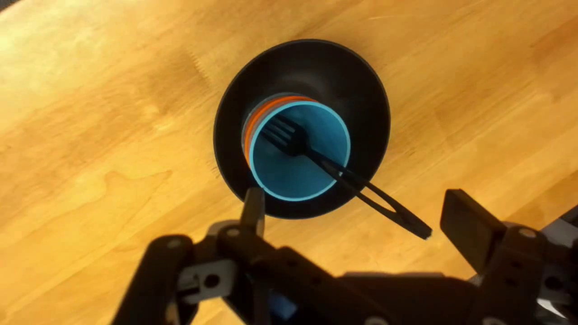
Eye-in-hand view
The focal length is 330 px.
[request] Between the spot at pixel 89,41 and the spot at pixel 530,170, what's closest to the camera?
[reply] spot at pixel 89,41
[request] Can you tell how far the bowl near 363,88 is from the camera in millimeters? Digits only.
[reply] 310
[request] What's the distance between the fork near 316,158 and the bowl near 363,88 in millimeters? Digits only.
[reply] 84
